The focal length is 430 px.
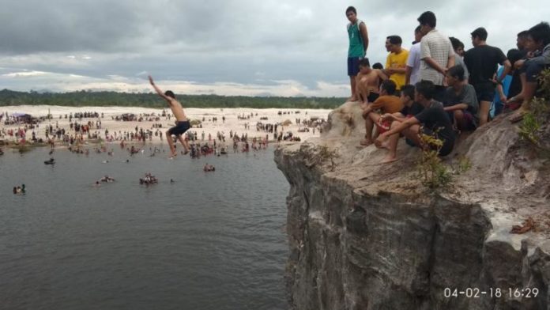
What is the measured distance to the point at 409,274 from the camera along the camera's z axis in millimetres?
7496

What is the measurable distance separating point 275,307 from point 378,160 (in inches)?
485

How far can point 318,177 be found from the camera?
11633mm

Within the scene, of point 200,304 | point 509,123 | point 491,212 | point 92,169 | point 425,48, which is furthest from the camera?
point 92,169

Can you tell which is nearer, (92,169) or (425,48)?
(425,48)

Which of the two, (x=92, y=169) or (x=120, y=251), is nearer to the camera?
(x=120, y=251)

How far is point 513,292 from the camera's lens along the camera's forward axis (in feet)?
18.4

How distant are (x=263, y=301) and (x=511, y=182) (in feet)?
51.4

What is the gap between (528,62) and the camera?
24.4 ft

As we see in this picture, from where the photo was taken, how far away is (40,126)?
253 ft

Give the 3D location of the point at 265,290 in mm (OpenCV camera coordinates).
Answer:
(-491, 6734, 21547)

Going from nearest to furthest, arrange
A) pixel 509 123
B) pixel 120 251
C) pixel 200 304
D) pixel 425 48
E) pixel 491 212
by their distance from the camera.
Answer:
pixel 491 212
pixel 509 123
pixel 425 48
pixel 200 304
pixel 120 251

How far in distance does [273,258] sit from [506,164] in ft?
64.0

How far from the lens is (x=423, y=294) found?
750 centimetres

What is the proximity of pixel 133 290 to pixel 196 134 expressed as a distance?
52.1 metres

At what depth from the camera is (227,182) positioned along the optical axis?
4456 centimetres

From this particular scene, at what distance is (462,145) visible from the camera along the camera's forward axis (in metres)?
8.48

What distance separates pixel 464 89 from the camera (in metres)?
8.81

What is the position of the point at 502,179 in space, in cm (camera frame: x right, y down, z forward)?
(369, 39, 702)

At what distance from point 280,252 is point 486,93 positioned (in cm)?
1882

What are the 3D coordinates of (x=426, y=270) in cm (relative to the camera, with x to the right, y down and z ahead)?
(257, 197, 738)

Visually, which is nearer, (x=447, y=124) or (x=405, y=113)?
(x=447, y=124)

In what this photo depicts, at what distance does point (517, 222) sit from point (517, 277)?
73 centimetres
